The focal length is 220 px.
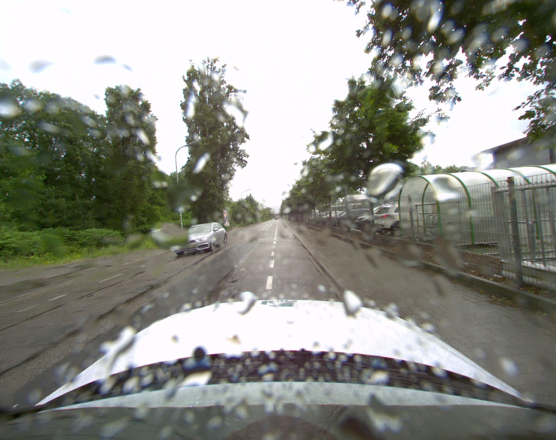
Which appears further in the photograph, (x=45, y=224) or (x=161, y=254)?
(x=45, y=224)

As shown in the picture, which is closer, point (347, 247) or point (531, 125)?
point (531, 125)

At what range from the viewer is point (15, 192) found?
24261 mm

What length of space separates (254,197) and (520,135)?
6999 cm

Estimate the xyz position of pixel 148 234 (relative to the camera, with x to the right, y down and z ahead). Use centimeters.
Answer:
(-2680, 300, 4556)

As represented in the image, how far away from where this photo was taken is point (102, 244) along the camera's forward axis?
27669mm

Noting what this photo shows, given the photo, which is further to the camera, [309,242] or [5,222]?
[5,222]

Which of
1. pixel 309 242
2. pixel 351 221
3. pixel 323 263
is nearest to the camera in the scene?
pixel 323 263

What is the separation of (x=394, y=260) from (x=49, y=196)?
37.8 metres

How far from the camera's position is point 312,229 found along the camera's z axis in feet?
68.8

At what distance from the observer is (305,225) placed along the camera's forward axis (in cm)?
2785

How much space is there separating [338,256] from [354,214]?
3422 millimetres

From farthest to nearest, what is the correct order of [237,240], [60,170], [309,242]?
1. [60,170]
2. [237,240]
3. [309,242]

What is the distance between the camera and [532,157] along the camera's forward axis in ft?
68.2

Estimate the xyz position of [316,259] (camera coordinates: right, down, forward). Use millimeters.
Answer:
(1281, 1281, 7292)

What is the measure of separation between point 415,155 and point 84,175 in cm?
4417

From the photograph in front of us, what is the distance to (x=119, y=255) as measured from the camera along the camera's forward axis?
1463 centimetres

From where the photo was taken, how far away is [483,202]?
696 cm

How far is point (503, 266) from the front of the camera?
368cm

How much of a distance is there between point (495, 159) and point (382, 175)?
2535 centimetres

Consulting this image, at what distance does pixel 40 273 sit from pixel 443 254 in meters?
15.3

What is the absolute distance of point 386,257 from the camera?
21.5 feet

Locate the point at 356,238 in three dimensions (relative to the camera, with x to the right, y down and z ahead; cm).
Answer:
(355, 81, 1002)
